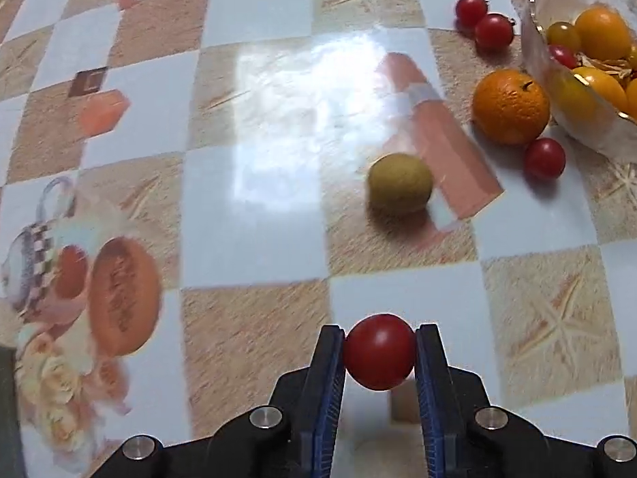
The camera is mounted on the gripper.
Of the red cherry tomato at (377, 352) and the yellow-green fruit at (400, 180), which one is farther from the camera?
A) the yellow-green fruit B) the red cherry tomato
Answer: A)
Please give distance of the yellow-green fruit at (400, 180) from the red cherry tomato at (377, 352).
A) 7.4 cm B) 3.7 cm
Answer: A)
I'm curious how wide the yellow-green fruit at (400, 180) is.
A) 1.4 cm B) 2.5 cm C) 4.5 cm
Answer: B)
